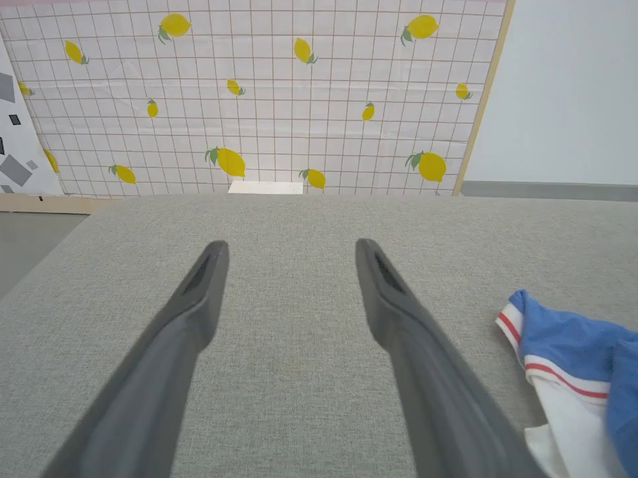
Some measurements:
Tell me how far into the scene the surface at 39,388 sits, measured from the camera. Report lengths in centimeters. 21 cm.
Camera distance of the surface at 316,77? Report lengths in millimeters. 761 mm.
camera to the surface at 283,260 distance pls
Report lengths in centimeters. 32 cm.
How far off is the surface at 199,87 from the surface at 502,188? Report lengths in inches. 38 in.
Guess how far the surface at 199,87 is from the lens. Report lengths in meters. 0.76 m.
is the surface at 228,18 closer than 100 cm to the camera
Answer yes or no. Yes.
